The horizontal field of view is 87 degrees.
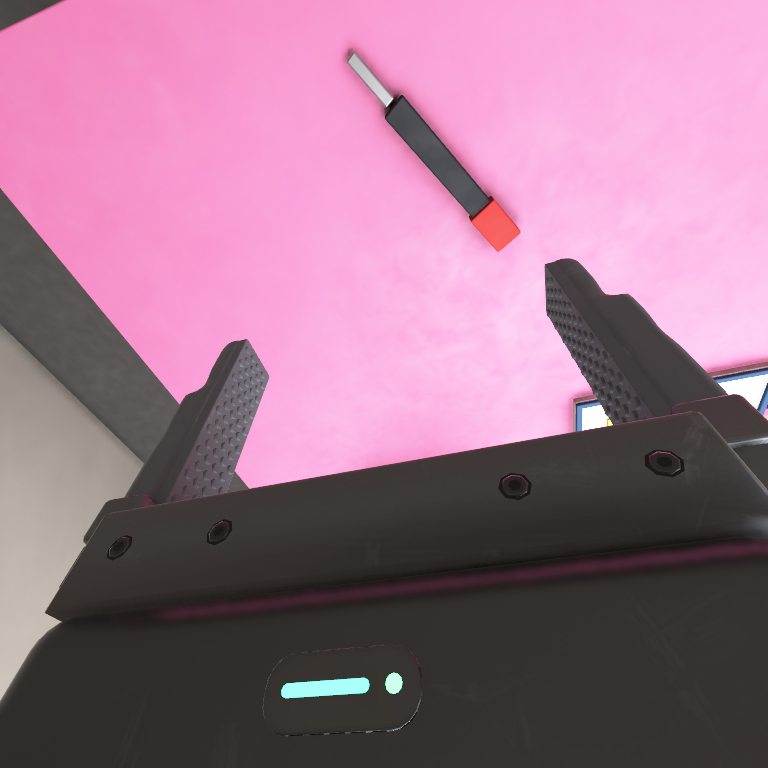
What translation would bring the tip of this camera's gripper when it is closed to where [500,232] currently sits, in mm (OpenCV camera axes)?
(110, -126, 242)

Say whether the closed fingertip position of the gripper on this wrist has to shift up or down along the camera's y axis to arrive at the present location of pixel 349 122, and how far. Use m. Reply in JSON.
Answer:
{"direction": "up", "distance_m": 0.206}

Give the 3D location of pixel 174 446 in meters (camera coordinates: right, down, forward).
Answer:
(-0.059, 0.018, 0.114)

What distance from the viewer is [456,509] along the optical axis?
0.06 m

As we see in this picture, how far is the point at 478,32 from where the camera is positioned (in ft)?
1.03

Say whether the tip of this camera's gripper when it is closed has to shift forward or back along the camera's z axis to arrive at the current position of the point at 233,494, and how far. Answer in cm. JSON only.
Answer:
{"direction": "back", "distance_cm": 7.6}

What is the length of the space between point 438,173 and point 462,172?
2.2 centimetres

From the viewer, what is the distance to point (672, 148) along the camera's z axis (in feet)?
1.18

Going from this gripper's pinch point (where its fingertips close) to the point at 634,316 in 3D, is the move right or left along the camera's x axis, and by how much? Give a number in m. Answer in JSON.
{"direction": "right", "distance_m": 0.060}

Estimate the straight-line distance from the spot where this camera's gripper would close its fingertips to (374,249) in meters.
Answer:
0.30

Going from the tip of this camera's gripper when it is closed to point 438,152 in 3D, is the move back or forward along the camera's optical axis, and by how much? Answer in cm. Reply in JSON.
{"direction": "forward", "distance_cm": 20.2}

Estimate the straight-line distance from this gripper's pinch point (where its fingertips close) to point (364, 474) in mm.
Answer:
90

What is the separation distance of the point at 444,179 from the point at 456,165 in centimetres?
1.5

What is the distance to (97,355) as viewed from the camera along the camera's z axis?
1.45 metres

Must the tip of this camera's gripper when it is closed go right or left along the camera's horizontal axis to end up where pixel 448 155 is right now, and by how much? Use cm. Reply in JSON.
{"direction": "right", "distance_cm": 5.4}

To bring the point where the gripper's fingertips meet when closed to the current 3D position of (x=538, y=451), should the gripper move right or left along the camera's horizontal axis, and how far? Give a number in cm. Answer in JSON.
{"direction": "right", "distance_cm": 2.1}

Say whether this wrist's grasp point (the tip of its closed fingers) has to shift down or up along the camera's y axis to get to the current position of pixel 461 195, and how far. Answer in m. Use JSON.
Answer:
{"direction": "up", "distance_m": 0.154}

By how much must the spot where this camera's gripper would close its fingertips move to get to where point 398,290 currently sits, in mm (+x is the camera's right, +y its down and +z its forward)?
(13, -83, 300)

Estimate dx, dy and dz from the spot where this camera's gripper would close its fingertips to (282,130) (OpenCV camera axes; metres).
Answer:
(-0.093, -0.202, 0.204)

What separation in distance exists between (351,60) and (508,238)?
202 millimetres
